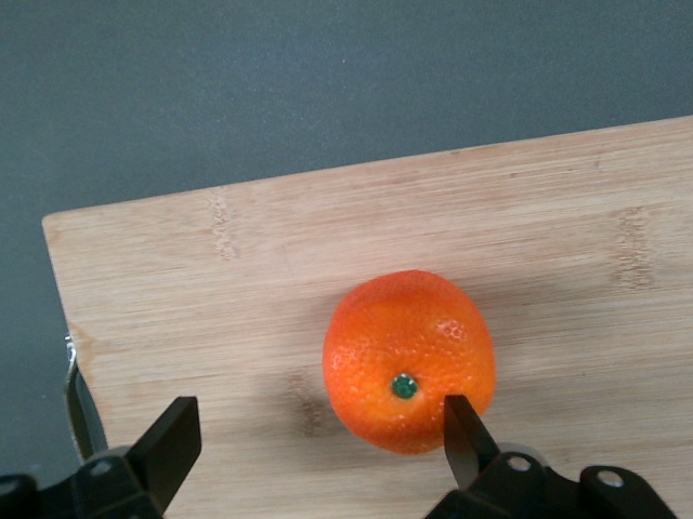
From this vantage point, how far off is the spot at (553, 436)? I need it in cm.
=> 20.2cm
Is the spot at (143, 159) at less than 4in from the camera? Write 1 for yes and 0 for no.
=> 0
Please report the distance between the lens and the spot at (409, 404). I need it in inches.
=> 5.8in
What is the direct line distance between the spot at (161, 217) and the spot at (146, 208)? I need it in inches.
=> 0.3in
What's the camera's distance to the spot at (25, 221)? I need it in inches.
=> 8.7in
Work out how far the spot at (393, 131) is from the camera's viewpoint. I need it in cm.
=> 19.8cm
